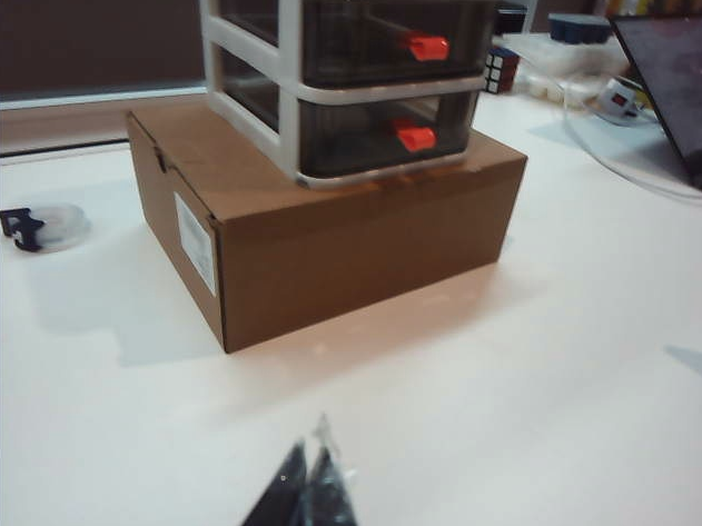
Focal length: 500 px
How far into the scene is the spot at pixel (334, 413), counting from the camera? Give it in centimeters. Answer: Around 27.8 cm
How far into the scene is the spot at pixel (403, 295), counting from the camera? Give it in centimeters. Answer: Around 36.9 cm
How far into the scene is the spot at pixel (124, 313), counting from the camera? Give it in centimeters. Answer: Around 33.0 cm
